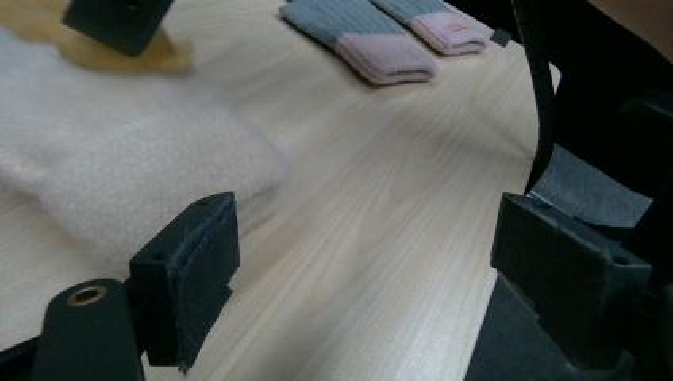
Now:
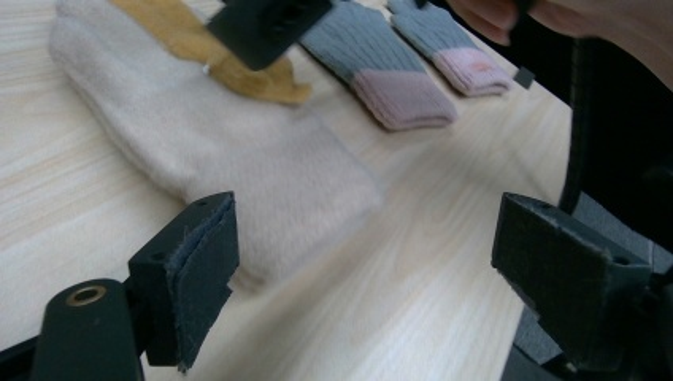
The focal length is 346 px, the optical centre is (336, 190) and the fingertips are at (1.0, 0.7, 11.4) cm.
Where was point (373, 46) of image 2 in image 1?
[353, 16]
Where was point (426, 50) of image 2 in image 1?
[403, 17]
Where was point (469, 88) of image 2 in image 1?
[446, 46]
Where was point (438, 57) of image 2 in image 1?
[415, 22]
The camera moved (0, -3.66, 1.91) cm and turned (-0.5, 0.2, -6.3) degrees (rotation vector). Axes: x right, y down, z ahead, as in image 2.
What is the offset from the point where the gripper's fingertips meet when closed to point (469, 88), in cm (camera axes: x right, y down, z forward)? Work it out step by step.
Match in image 1: (446, 46)
Lens distortion: small
Corrected for the turn = (446, 46) rotated by (0.5, -0.2, 6.3) degrees = (460, 56)
Parallax in y = 56 - 88 = -32 px
Pixels from centre = 56 - 190 = -134 px
Depth = (focal length * move down - pixels from centre * move ahead) / parallax = (346 * (-3.66) - (-134) * 1.91) / (-32) = (-1266.36 - (-255.94)) / (-32) = -1010.42 / (-32) = 31.6 cm
Right of the camera = (x - centre x) * depth / focal length = (469 - 336) * 31.6 / 346 = 12.1 cm
Down from the camera = (y - centre y) * depth / focal length = (88 - 190) * 31.6 / 346 = -9.3 cm
Offset = (right, down, depth) - fingertips = (12.1, -9.3, 31.6) - (1.0, 0.7, 11.4) = (11.1, -10.0, 20.2) cm
Between the fingers? no
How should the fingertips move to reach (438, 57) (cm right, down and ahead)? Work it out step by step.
Match in image 1: (415, 22)
Lens distortion: small
Corrected for the turn = (415, 22) rotated by (0.5, -0.2, 6.3) degrees = (432, 28)
Parallax in y = 28 - 57 = -29 px
Pixels from centre = 28 - 190 = -162 px
Depth = (focal length * move down - pixels from centre * move ahead) / parallax = (346 * (-3.66) - (-162) * 1.91) / (-29) = (-1266.36 - (-309.42)) / (-29) = -956.94 / (-29) = 33.0 cm
Right of the camera = (x - centre x) * depth / focal length = (438 - 336) * 33.0 / 346 = 9.7 cm
Down from the camera = (y - centre y) * depth / focal length = (57 - 190) * 33.0 / 346 = -12.7 cm
Offset = (right, down, depth) - fingertips = (9.7, -12.7, 33.0) - (1.0, 0.7, 11.4) = (8.7, -13.4, 21.6) cm
Between the fingers? no
